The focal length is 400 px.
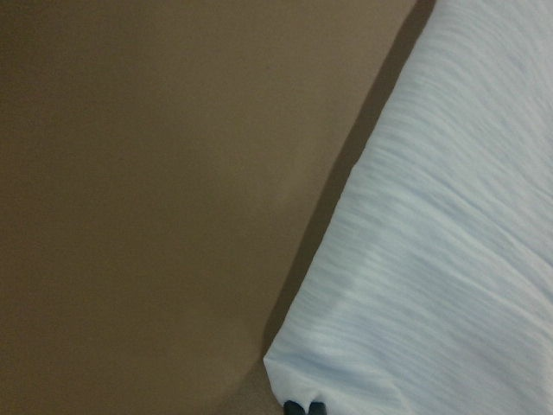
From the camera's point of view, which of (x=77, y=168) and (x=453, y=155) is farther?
(x=453, y=155)

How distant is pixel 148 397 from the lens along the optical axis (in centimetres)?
14.8

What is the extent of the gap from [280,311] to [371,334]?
0.04 metres

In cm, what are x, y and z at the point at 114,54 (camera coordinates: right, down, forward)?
(-6.0, -5.7, 14.8)

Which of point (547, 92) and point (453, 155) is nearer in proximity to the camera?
point (453, 155)

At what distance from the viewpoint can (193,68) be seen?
15.5 cm

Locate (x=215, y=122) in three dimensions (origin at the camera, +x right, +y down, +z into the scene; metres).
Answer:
(-0.024, -0.034, 0.156)

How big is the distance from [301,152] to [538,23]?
0.13m

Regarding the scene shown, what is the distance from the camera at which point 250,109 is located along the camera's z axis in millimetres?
159

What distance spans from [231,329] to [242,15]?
0.12 metres

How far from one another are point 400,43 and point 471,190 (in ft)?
0.23

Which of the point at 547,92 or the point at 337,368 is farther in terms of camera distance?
the point at 547,92

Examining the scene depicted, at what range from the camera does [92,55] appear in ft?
0.48

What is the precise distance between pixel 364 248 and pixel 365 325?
0.03 meters

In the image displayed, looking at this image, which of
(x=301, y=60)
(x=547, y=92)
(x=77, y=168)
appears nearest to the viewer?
(x=77, y=168)

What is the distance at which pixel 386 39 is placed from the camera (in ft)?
0.57

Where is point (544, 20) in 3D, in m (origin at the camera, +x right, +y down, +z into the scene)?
(0.127, -0.090, 0.189)

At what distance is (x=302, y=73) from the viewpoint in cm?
16.5

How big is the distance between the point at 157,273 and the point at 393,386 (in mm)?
101

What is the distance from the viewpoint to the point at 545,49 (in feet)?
0.62

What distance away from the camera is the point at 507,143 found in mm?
181

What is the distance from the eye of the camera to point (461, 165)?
0.557 feet

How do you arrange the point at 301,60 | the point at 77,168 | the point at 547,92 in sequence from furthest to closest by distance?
1. the point at 547,92
2. the point at 301,60
3. the point at 77,168
